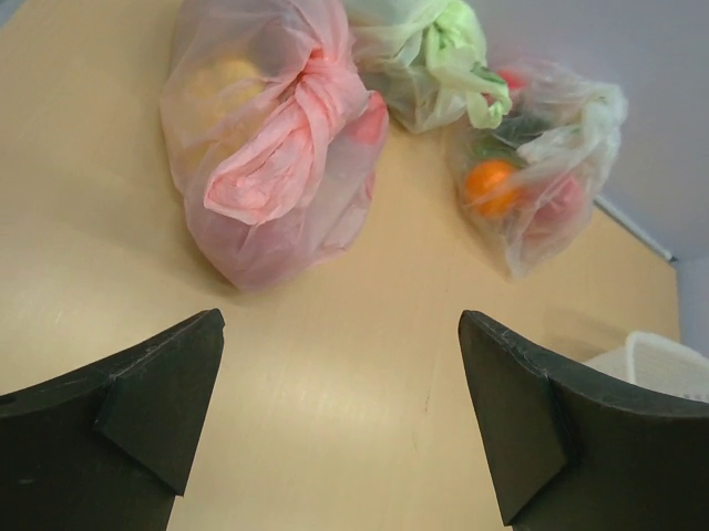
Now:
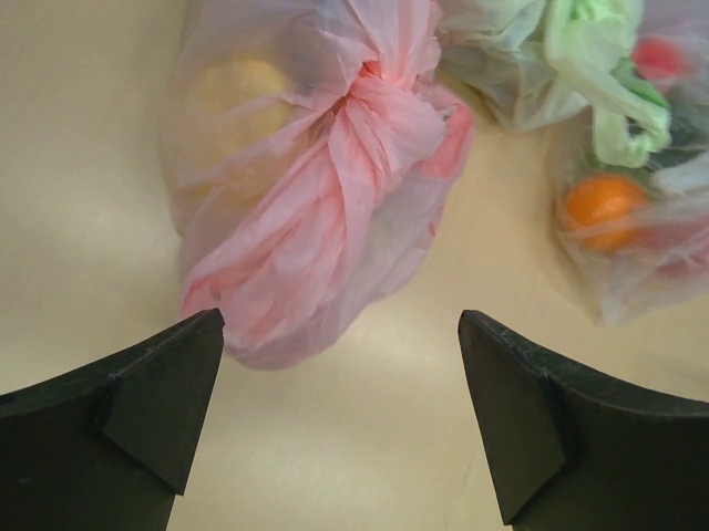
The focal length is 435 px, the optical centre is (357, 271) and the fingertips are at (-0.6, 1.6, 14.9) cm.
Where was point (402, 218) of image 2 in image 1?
[346, 170]
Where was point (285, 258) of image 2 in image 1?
[276, 160]
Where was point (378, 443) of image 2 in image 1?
[350, 368]
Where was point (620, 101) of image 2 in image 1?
[478, 84]
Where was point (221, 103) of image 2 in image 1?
[211, 90]
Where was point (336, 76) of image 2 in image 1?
[295, 58]
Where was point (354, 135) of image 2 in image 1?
[311, 91]
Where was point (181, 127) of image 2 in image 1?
[179, 112]
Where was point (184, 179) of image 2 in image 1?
[187, 143]
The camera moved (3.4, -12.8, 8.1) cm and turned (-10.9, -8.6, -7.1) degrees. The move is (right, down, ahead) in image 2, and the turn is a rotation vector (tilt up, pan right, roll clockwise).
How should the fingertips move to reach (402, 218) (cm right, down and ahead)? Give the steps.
Match in image 1: (346, 170)
Lens distortion: small
With the camera's turn undone = (346, 170) rotated by (10.9, 8.6, 7.1) degrees = (432, 80)
Shift in y = 80 - 218 = -138 px
Pixels from centre = 80 - 271 = -191 px
Depth = (focal length * move down - pixels from centre * move ahead) / shift = (435 * (-12.8) - (-191) * 8.1) / (-138) = (-5568 - (-1547.1)) / (-138) = -4020.9 / (-138) = 29.1 cm
Right of the camera = (x - centre x) * depth / focal length = (402 - 357) * 29.1 / 435 = 3.0 cm
Down from the camera = (y - centre y) * depth / focal length = (218 - 271) * 29.1 / 435 = -3.5 cm
Offset = (right, down, depth) - fingertips = (3.0, -3.5, 29.1) - (-0.6, 1.6, 14.9) = (3.6, -5.1, 14.2) cm
Between the fingers? no
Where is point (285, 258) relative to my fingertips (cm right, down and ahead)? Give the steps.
Match in image 1: (276, 160)
Lens distortion: small
With the camera's turn undone = (276, 160) rotated by (10.9, 8.6, 7.1) degrees = (359, 63)
Shift in y = 63 - 258 = -195 px
Pixels from centre = 63 - 271 = -208 px
Depth = (focal length * move down - pixels from centre * move ahead) / shift = (435 * (-12.8) - (-208) * 8.1) / (-195) = (-5568 - (-1684.8)) / (-195) = -3883.2 / (-195) = 19.9 cm
Right of the camera = (x - centre x) * depth / focal length = (285 - 357) * 19.9 / 435 = -3.3 cm
Down from the camera = (y - centre y) * depth / focal length = (258 - 271) * 19.9 / 435 = -0.6 cm
Offset = (right, down, depth) - fingertips = (-3.3, -0.6, 19.9) - (-0.6, 1.6, 14.9) = (-2.7, -2.2, 5.0) cm
Between the fingers? no
